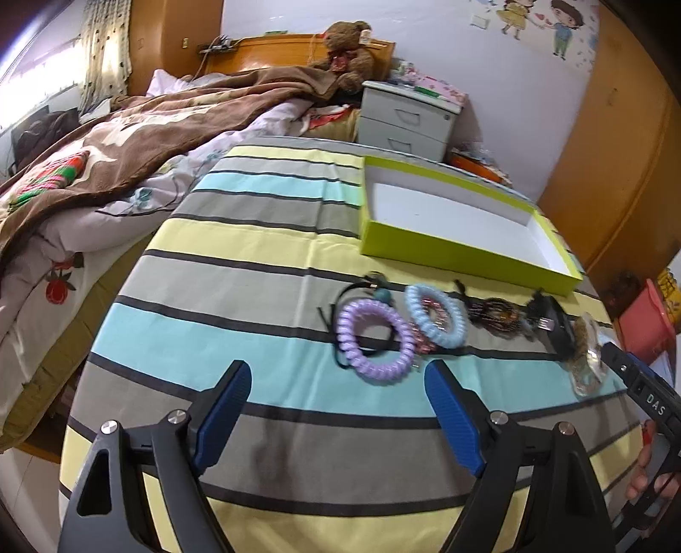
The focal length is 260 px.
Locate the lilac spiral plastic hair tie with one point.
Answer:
(375,340)

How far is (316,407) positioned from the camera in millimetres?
134

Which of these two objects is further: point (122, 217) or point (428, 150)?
point (428, 150)

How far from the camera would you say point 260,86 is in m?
0.79

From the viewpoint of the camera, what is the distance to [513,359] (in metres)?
0.17

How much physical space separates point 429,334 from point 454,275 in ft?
0.29

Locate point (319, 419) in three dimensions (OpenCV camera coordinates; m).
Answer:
(-0.009, 0.068, 0.129)

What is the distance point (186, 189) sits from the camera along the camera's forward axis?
42.1 centimetres

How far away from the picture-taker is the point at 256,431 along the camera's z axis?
11.9cm

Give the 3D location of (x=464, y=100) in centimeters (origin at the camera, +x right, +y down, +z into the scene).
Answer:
(63.3, -94.8, 91.5)

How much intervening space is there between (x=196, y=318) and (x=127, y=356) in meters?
0.06

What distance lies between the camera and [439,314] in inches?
7.25

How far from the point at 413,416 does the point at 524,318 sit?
0.462 feet

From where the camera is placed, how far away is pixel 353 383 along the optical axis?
0.15 meters

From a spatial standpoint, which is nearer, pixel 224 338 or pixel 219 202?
pixel 224 338

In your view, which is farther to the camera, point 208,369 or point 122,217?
point 122,217

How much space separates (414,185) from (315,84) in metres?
0.97

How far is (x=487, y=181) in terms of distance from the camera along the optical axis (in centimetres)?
41.0
